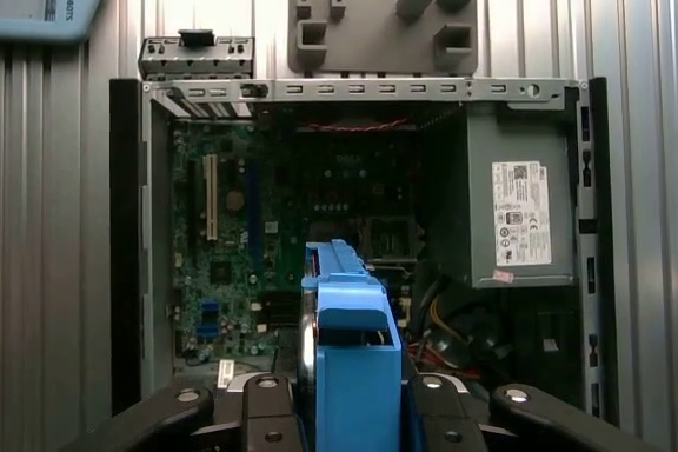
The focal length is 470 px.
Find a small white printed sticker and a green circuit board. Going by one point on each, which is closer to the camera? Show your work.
Small white printed sticker: pixel (519, 181), depth ≈ 34.7 cm
Green circuit board: pixel (258, 192), depth ≈ 47.4 cm
Comparison: 34.7 < 47.4
Closer: small white printed sticker
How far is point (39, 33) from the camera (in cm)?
46.0
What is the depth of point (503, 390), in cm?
11.0
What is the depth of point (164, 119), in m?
0.41
